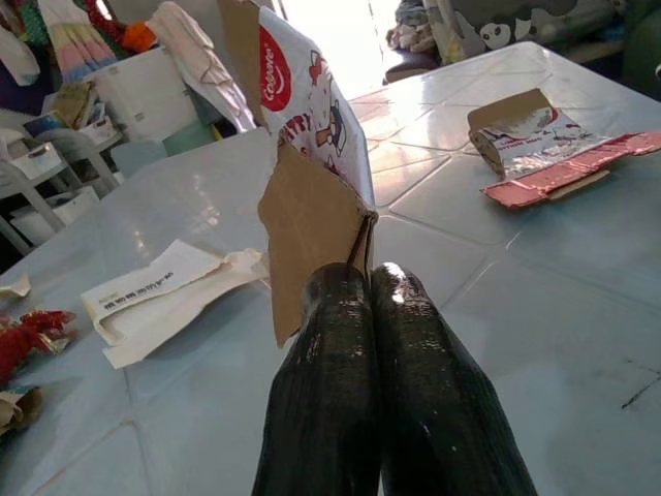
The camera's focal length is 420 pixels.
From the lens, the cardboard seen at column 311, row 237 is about 0.142 metres away.
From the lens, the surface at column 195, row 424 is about 0.220 metres away.
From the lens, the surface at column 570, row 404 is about 0.163 metres away.
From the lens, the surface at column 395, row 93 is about 0.683 metres away.
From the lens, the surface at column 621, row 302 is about 0.194 metres away.
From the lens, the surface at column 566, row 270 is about 0.222 metres away.
